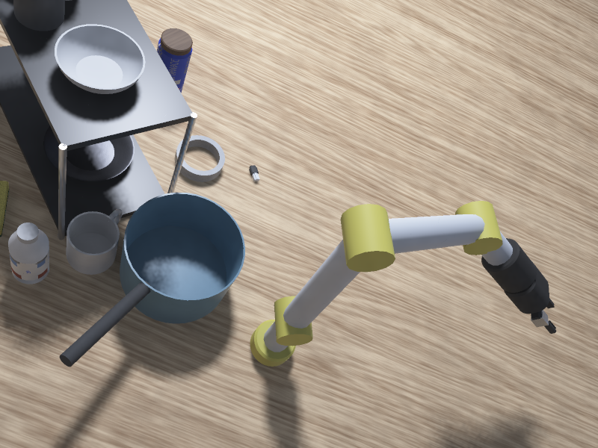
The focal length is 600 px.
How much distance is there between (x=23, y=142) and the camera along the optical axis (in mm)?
1089

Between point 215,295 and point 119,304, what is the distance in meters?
0.151

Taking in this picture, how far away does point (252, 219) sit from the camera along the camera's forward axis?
118.9cm

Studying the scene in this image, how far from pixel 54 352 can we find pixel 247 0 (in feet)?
3.236

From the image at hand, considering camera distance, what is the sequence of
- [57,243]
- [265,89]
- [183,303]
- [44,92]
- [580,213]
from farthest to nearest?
[580,213]
[265,89]
[57,243]
[183,303]
[44,92]

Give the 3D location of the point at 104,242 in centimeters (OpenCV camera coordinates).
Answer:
(-34.5, 3.2, 105.6)

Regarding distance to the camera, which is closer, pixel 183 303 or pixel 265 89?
pixel 183 303

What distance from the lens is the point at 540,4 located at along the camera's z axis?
1.984 meters

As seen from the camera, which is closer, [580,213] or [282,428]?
[282,428]

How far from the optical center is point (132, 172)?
1.135 meters

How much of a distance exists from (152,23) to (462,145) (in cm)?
80.5

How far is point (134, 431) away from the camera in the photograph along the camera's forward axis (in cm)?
92.6

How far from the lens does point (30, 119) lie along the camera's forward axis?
1.117 meters

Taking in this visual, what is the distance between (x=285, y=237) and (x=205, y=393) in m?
0.351

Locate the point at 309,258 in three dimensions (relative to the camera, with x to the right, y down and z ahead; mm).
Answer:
(22, 69, 1190)

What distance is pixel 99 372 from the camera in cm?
95.1

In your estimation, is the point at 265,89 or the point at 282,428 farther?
the point at 265,89

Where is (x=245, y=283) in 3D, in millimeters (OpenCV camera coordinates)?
(-100, 111, 1115)

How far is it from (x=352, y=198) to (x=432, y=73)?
0.528 metres

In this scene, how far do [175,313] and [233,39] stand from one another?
2.394ft

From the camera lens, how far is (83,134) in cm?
84.0

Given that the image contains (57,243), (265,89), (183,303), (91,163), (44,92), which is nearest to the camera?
(44,92)

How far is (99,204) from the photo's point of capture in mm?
1080
